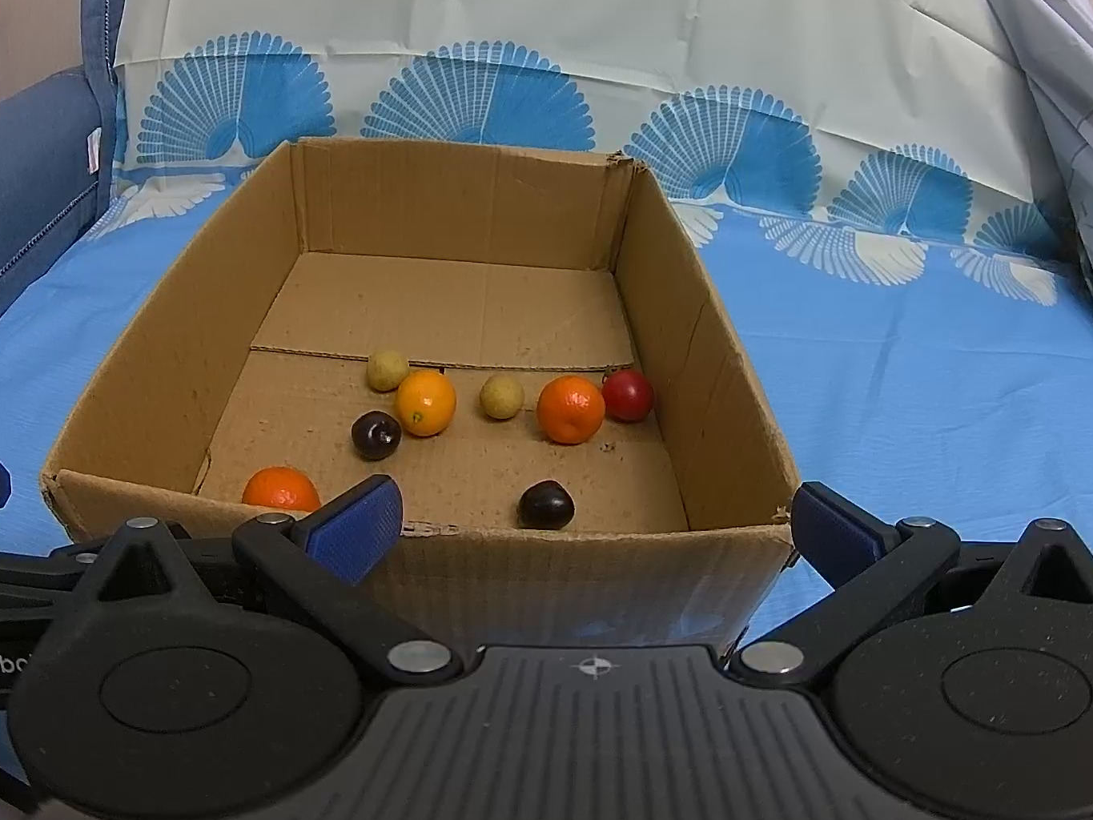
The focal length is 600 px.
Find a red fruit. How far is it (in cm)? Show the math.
Location: (628, 395)
Edges: (622, 369), (634, 422)
Size in pixels = √((634 - 622)² + (422 - 369)²) = 54 px
Physical size ≈ 3.2 cm
Depth = focal length × physical size / size in pixels = 600 × 3.2 / 54 = 35.6 cm
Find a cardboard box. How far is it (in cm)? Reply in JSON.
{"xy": [686, 319], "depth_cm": 33.0}
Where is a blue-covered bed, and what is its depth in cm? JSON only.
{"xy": [922, 383], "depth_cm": 48.3}
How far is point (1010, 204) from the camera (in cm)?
76.7
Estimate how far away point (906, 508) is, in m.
0.36
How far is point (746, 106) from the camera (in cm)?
66.8
